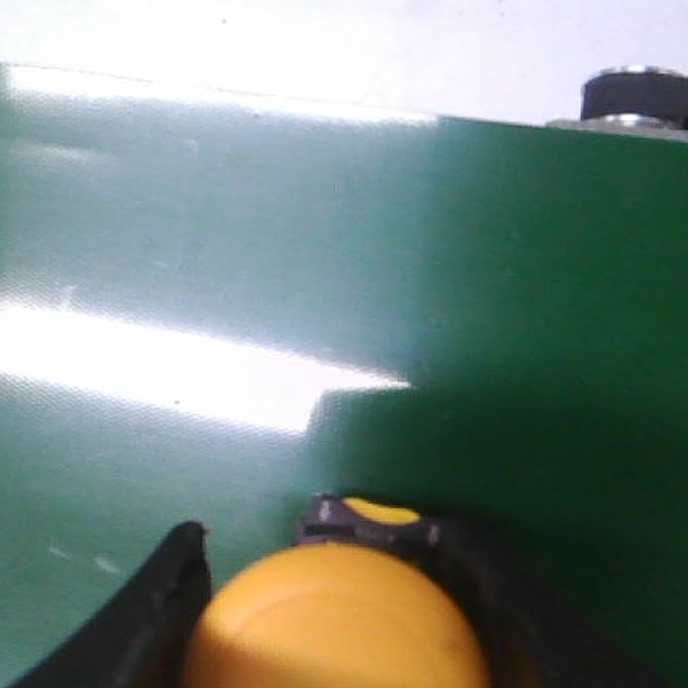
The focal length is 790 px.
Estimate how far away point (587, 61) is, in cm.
24.3
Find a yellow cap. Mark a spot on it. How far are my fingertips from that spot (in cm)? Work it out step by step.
Where the fingertips would meet: pixel (343, 582), depth ≈ 11.7 cm
Yellow cap: pixel (334, 658), depth ≈ 8.6 cm
Forward = object depth - fingertip depth = 8.6 - 11.7 = -3.1 cm
Right of the fingertips ≈ -0.2 cm
Down from the fingertips ≈ 0.0 cm
Straight-line distance = √(forward² + right² + down²) = √((-3.1)² + (-0.2)² + 0.0²) = 3.1 cm
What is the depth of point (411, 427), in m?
0.170
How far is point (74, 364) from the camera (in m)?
0.178
